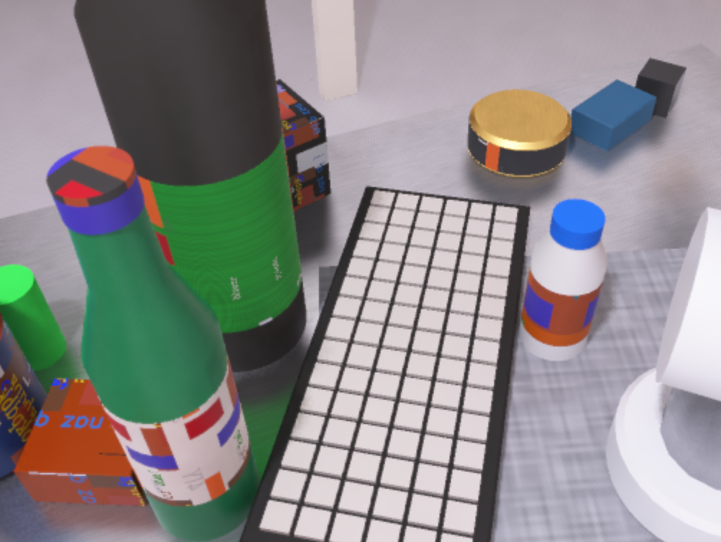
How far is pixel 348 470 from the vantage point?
1.416 ft

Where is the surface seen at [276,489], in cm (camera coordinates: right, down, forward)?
(-4.6, 12.0, 42.2)

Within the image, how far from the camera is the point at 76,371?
50.7 cm

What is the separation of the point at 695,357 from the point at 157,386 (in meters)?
0.228

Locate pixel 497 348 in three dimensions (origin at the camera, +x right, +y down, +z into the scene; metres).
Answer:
(0.087, 0.049, 0.484)

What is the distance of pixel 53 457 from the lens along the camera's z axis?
423 millimetres

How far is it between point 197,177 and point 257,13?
0.280 ft

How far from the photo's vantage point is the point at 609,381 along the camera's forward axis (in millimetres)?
483

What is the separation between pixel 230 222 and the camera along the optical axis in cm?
41.2

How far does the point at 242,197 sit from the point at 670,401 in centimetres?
25.3

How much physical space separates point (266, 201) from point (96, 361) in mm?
136

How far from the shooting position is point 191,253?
0.425 meters

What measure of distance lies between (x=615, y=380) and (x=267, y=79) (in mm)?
284

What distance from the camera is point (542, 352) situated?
0.495 metres

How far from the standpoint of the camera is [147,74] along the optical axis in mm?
345

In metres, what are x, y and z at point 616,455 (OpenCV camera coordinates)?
(0.142, 0.102, 0.419)

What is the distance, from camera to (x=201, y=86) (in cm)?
35.3
